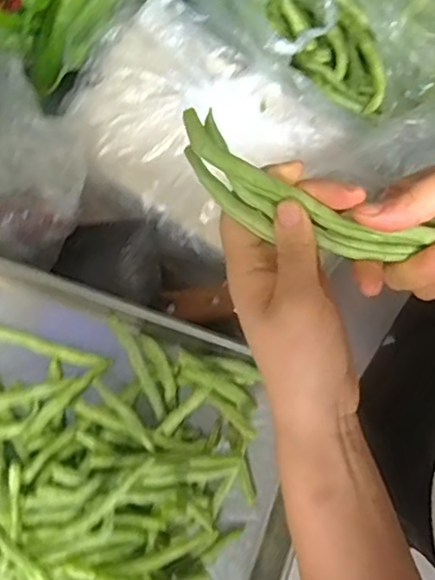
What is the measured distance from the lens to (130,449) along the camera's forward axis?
0.507m

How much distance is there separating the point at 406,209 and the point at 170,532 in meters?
0.344

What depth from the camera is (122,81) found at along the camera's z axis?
53.9cm

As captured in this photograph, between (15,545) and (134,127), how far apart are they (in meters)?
0.349

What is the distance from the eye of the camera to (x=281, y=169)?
13.03 inches

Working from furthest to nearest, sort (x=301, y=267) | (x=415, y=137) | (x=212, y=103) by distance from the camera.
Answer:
(x=212, y=103) > (x=415, y=137) > (x=301, y=267)

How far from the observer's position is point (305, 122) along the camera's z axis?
52.7 cm

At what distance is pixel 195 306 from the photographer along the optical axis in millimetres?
525

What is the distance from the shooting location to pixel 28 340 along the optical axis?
0.545m

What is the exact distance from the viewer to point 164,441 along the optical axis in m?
0.506

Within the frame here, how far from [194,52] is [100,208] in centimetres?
16.6

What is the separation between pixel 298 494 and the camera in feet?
1.122

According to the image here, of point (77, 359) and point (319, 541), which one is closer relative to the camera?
point (319, 541)

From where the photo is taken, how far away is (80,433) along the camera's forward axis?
0.507m

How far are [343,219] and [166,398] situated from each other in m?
0.257

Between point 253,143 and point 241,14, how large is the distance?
0.123 meters

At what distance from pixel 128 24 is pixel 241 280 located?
33.5 cm

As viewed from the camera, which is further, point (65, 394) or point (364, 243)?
point (65, 394)

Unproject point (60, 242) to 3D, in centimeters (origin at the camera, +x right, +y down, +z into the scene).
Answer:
(-13.8, -4.4, 55.4)

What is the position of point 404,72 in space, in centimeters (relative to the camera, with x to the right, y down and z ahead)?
(16.7, -19.4, 51.3)

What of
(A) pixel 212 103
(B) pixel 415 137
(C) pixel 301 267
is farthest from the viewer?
(A) pixel 212 103

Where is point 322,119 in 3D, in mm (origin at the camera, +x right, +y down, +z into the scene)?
(95, -154, 531)

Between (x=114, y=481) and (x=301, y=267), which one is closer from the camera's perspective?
(x=301, y=267)
